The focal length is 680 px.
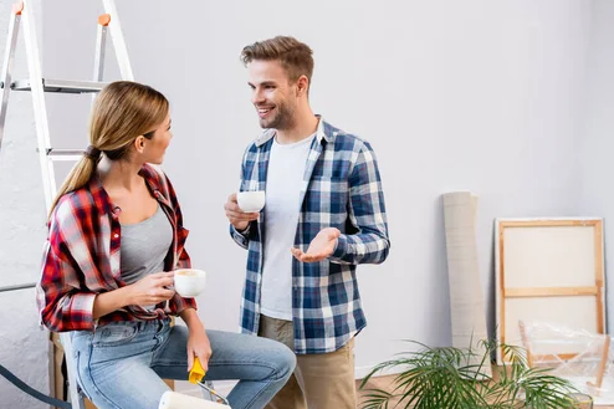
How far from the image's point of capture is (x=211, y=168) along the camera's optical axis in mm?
3449

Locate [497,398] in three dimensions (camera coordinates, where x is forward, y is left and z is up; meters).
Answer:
(2.30, -0.64, -0.65)

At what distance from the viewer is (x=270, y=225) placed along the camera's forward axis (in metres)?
2.13

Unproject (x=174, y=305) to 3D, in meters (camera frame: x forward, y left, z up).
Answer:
(1.77, 0.34, -0.26)

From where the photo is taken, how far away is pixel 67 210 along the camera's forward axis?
1523 mm

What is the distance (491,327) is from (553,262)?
0.57 metres

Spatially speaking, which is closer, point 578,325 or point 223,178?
point 223,178

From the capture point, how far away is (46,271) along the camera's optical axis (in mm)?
1514

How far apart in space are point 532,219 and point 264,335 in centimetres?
272

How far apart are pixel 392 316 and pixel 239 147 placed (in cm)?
139

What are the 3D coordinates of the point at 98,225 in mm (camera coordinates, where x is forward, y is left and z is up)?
(1540, 472, -48)

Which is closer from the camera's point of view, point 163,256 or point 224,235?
point 163,256

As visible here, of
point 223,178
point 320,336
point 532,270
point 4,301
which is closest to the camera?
point 320,336

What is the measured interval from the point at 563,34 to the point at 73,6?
306cm

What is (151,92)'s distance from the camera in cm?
166

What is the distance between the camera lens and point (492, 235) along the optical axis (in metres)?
4.34

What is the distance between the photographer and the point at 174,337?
1.70 meters

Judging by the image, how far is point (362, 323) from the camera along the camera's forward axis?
216 cm

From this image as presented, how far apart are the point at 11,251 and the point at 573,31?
3648mm

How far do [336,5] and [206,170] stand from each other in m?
1.17

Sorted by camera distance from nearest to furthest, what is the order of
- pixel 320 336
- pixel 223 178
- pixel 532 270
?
pixel 320 336 < pixel 223 178 < pixel 532 270

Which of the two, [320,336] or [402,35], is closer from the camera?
[320,336]

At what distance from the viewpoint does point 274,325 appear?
2101 mm
